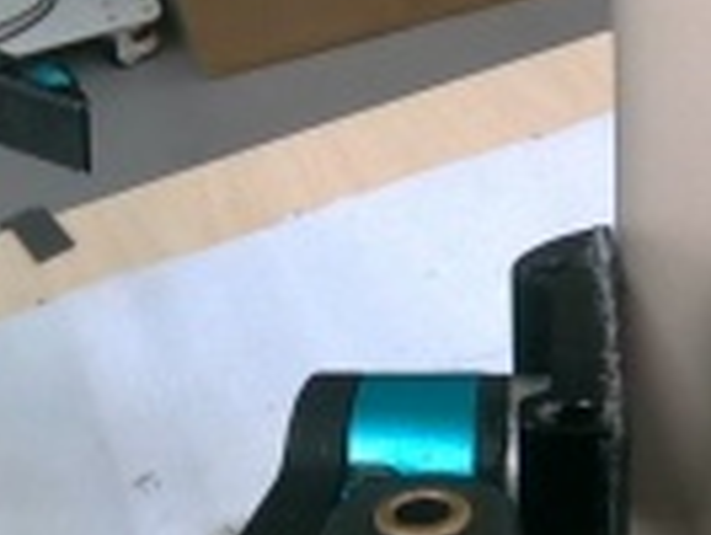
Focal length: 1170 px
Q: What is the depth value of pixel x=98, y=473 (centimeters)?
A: 47.5 cm
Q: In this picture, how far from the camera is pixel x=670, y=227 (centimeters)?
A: 9.7 cm
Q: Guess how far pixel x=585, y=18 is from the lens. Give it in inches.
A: 78.4 in
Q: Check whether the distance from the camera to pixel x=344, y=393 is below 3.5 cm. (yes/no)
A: no
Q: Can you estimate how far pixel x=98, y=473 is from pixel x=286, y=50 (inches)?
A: 64.4 in
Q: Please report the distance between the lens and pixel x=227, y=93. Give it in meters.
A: 2.003 m
